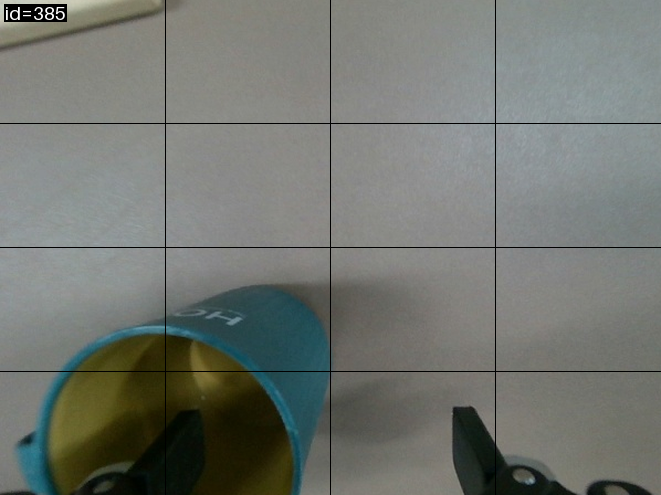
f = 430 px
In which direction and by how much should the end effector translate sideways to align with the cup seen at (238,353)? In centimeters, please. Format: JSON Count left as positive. {"left_cm": 2.2}
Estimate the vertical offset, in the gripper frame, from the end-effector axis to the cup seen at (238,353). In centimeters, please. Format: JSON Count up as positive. {"up_cm": 3.9}
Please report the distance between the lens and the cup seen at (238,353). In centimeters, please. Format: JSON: {"result_cm": 11.9}
